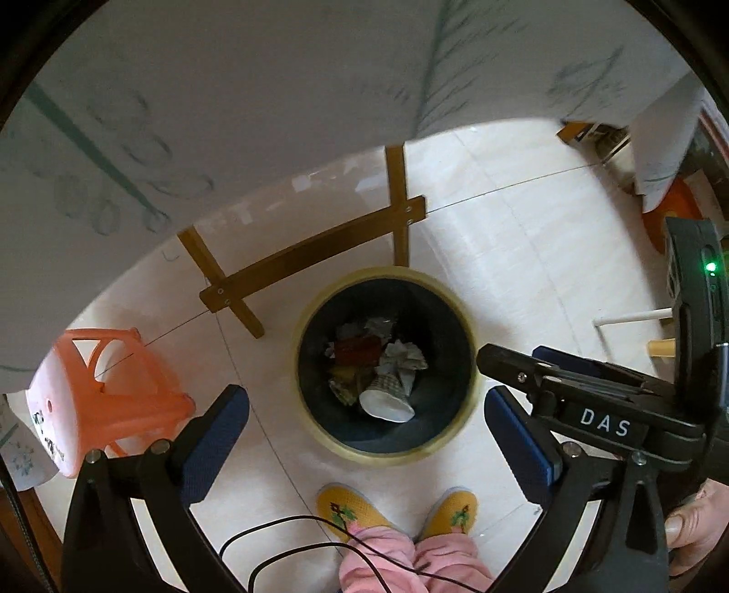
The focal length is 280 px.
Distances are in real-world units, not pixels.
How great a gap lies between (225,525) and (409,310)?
2.103ft

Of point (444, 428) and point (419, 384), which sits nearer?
point (444, 428)

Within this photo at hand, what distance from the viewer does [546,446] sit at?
0.066 meters

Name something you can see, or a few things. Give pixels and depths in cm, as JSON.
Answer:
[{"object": "paper cup", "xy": [387, 402], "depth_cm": 41.0}, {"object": "bin", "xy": [460, 315], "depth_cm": 33.7}]

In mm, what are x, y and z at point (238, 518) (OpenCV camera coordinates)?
(-286, 480, 460)

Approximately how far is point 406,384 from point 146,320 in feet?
2.038

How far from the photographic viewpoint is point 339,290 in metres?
0.326

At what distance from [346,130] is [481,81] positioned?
0.049 m

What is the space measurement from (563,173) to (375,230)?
81.5cm

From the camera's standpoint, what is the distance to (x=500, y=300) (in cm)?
59.6

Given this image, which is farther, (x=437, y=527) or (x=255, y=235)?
(x=255, y=235)

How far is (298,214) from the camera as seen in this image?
62.7 cm

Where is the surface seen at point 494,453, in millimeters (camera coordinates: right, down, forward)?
(295, 326, 522)

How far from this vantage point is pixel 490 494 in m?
0.500

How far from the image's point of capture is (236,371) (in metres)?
0.538

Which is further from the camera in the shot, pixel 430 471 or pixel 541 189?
pixel 541 189

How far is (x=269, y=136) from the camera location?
62 mm

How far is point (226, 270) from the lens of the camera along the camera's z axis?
584mm
